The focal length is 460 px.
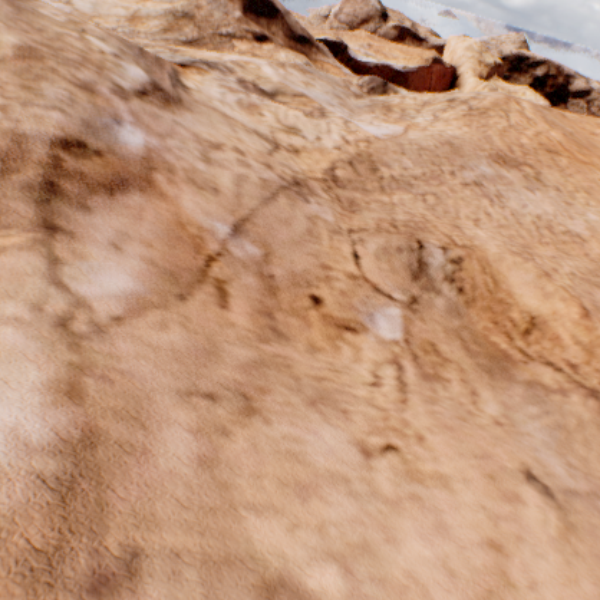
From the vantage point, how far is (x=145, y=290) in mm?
3671

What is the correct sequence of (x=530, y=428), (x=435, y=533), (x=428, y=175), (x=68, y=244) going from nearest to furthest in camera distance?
(x=435, y=533) → (x=68, y=244) → (x=530, y=428) → (x=428, y=175)

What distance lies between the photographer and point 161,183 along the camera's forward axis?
4921 mm

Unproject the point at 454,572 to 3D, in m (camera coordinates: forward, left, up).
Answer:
(2.33, -0.82, -1.44)

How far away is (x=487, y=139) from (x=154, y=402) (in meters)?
9.48

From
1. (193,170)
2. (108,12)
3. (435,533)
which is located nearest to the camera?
(435,533)

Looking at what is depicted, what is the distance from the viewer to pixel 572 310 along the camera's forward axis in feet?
19.6

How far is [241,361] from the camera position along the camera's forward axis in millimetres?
3505

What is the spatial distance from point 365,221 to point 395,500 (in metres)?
4.70

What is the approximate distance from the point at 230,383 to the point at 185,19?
19.1 meters

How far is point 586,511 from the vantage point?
3399 millimetres

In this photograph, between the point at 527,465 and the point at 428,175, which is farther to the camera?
the point at 428,175

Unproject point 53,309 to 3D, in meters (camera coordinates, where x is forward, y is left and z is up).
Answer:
(2.92, 1.47, -0.06)

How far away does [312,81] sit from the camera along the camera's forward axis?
12148mm

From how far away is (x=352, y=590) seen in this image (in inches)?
75.8

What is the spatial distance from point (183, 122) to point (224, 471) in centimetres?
522

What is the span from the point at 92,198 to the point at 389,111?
924cm

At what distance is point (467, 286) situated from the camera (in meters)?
6.31

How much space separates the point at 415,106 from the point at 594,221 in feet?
19.2

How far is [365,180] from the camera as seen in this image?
7.77 m

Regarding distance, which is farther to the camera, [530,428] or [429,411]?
[530,428]

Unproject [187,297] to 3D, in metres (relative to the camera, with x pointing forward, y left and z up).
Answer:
(3.94, 0.92, 0.01)

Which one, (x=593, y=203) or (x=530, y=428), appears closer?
(x=530, y=428)
